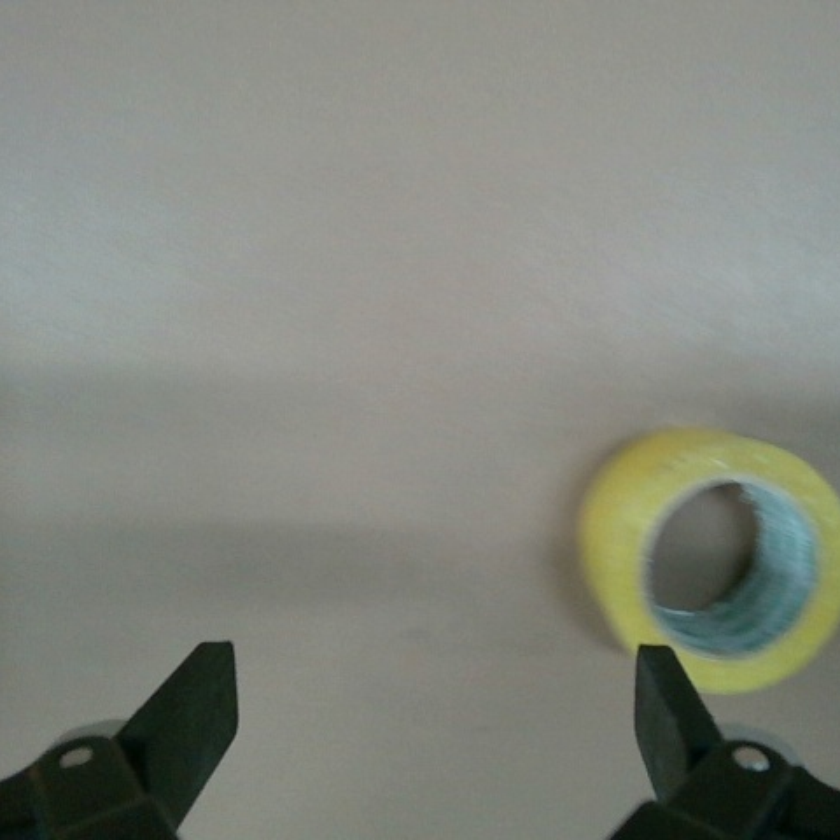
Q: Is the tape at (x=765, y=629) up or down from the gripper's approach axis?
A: down
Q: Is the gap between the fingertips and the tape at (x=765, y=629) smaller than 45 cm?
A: yes
